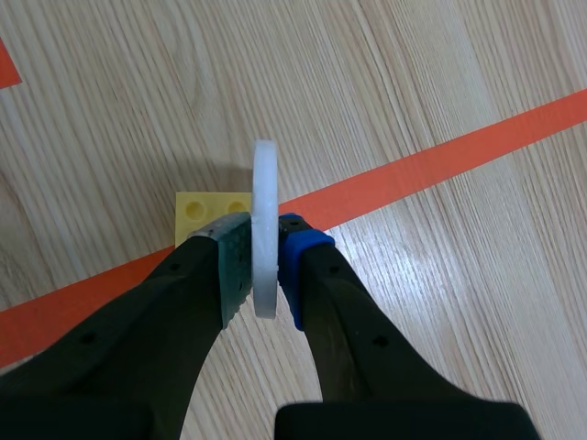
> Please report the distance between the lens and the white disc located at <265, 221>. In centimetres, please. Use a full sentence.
The distance from the camera to the white disc located at <265, 221> is 9.2 cm.
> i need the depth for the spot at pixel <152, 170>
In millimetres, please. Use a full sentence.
The distance between the lens and the spot at pixel <152, 170> is 159 mm.
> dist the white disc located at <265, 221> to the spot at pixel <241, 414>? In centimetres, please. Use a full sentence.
Taking depth into account, the white disc located at <265, 221> and the spot at pixel <241, 414> are 11.9 cm apart.
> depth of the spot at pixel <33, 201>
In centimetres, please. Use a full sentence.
The depth of the spot at pixel <33, 201> is 14.4 cm.
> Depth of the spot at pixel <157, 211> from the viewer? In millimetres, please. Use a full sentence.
From where the picture was taken, the spot at pixel <157, 211> is about 159 mm away.
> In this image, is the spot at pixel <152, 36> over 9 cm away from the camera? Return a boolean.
true
